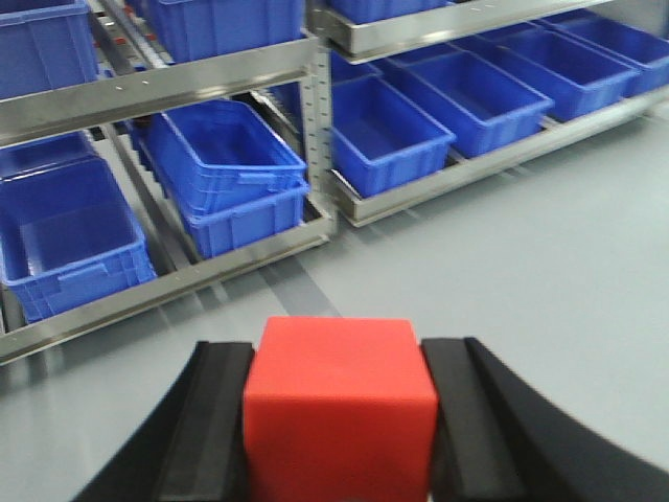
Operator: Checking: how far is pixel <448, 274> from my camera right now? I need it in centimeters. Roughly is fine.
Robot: 164 centimeters
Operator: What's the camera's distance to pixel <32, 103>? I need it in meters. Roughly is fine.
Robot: 1.05 meters
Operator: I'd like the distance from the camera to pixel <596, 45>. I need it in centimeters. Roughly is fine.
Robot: 215 centimeters
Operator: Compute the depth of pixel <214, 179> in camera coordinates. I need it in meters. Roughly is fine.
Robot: 1.32 meters
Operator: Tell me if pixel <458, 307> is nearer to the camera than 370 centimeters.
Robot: yes
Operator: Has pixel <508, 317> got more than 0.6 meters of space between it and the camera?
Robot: yes
